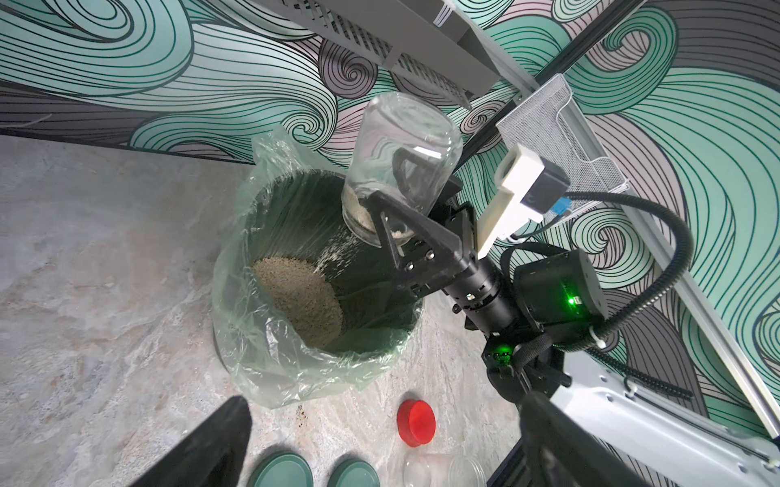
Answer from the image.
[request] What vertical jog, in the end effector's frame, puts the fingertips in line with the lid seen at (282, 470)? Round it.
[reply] Down 0.32 m
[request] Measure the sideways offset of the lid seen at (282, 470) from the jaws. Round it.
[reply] Left 0.14 m
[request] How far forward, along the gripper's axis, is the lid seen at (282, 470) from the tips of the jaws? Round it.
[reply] Around 0.14 m
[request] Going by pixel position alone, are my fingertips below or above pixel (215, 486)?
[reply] Above
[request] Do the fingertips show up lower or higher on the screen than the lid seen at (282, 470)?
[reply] Higher
